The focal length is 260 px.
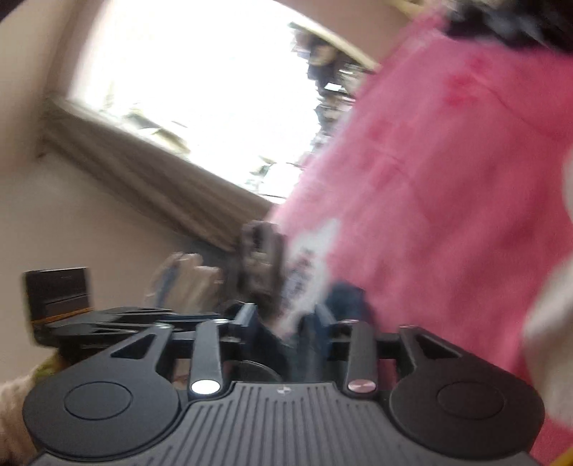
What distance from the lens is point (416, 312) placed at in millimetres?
181

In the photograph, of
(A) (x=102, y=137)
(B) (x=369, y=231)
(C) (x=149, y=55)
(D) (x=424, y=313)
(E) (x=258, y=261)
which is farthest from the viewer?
(C) (x=149, y=55)

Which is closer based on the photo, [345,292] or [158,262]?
[345,292]

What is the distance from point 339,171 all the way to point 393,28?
1.34 m

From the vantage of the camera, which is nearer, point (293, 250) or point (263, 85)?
point (293, 250)

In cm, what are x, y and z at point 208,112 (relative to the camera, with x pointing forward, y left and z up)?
(248.9, 81.1, 140.2)

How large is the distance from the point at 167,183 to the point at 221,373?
6.412 ft

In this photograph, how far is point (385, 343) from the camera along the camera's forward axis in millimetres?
80

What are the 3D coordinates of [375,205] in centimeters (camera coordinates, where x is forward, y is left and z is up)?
(32.9, -11.7, 5.2)

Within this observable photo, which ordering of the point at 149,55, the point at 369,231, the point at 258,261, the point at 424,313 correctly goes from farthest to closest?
the point at 149,55
the point at 258,261
the point at 369,231
the point at 424,313

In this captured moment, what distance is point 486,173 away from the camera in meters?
0.17

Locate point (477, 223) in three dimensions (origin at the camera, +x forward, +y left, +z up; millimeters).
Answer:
(163, -145, 17)

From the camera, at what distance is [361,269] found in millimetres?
286

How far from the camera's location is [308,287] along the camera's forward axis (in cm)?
38.6

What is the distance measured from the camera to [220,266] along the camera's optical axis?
1.89m

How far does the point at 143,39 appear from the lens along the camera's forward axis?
187.1 centimetres

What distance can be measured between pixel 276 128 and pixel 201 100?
86.3 cm

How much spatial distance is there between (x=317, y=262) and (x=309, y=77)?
197.6 cm

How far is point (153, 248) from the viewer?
1890 millimetres

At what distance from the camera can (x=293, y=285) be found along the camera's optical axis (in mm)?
442

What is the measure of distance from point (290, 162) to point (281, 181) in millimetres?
217

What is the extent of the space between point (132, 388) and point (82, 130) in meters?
2.27

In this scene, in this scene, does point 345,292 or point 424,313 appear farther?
point 345,292
